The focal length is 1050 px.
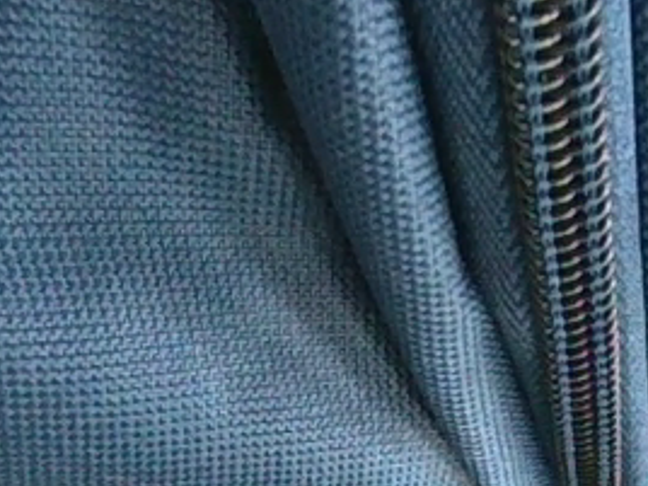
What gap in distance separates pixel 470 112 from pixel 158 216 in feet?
0.08

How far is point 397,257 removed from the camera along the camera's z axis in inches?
3.35

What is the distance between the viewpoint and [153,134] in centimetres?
8.1

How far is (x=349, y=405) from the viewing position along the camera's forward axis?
0.10 metres

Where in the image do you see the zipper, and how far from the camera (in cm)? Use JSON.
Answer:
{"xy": [567, 158], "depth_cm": 7.8}

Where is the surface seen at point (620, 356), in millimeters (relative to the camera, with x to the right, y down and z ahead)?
(28, 11, 96)

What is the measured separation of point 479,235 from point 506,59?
0.02m

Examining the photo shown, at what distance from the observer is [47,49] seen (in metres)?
0.08

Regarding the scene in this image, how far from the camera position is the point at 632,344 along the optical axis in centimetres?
9.5

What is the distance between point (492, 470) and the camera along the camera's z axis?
10.7cm

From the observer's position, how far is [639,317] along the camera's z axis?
0.09 m

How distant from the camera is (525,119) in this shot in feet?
0.25

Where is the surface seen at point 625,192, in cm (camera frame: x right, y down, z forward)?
(2.4, -0.4, 8.3)
